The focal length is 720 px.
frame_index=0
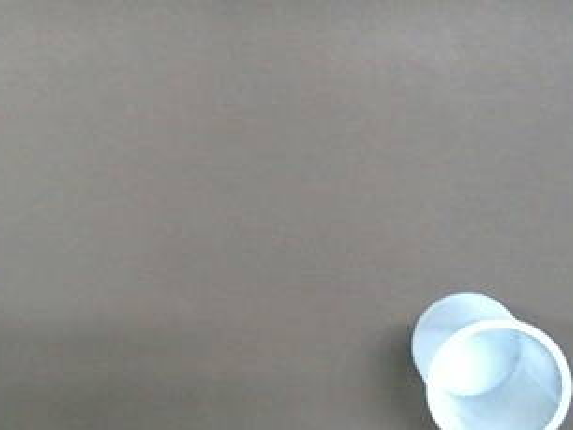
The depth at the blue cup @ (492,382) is 0.553 m.
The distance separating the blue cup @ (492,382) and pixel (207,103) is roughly 0.301 m.
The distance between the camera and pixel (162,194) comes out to 0.548 m.
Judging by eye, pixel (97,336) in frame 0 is 0.563 m from the camera.
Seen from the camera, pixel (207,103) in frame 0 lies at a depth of 0.539 m.
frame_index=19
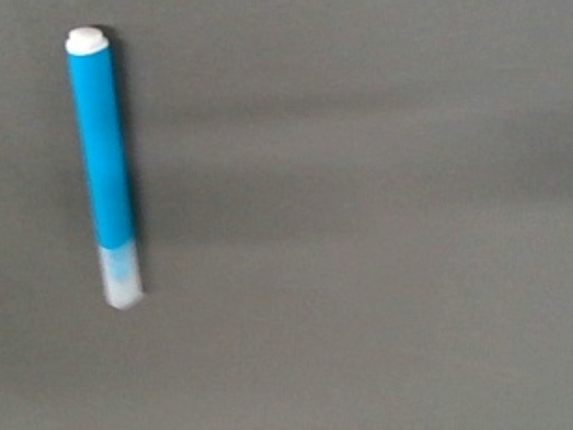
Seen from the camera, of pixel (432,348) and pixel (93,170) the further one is pixel (432,348).
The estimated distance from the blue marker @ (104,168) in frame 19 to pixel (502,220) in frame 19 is 0.159 m.
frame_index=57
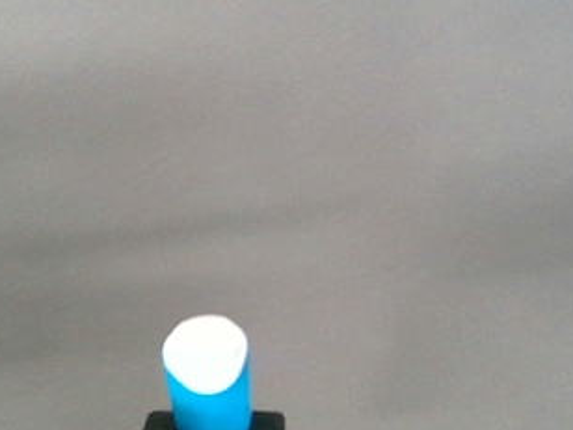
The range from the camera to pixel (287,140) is 0.278 m.
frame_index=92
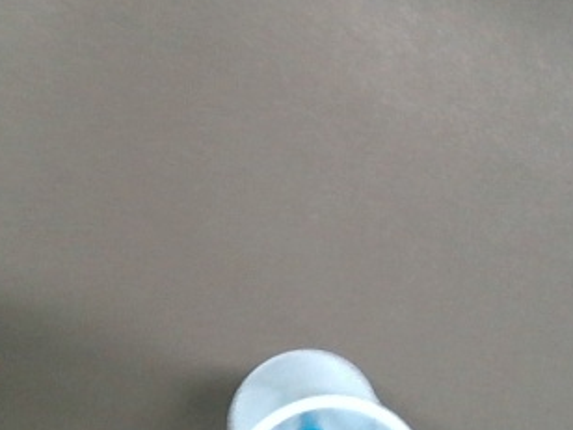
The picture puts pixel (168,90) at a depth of 0.385 m.
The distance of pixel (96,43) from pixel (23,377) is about 0.186 m.
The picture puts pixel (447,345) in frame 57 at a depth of 0.322 m.
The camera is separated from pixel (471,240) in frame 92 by 0.408 m.
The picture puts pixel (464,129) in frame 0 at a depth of 0.540 m.
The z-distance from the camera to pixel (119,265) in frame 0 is 0.556 m.
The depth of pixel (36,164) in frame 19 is 0.299 m.
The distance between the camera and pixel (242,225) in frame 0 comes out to 0.551 m.
